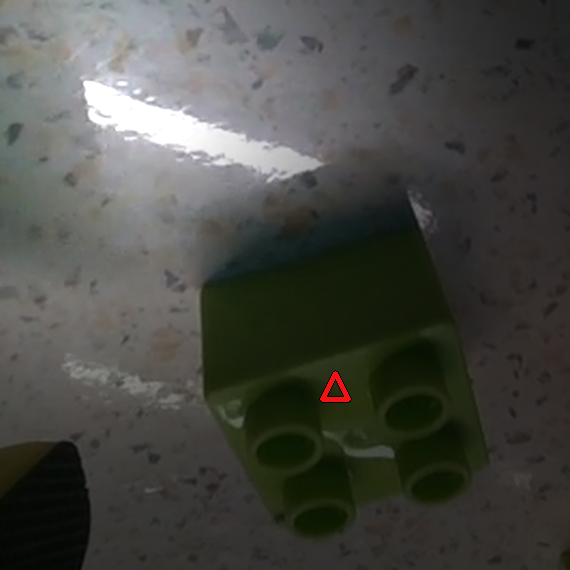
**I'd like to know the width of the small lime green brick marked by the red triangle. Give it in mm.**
30mm

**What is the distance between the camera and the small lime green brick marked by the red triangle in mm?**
101mm

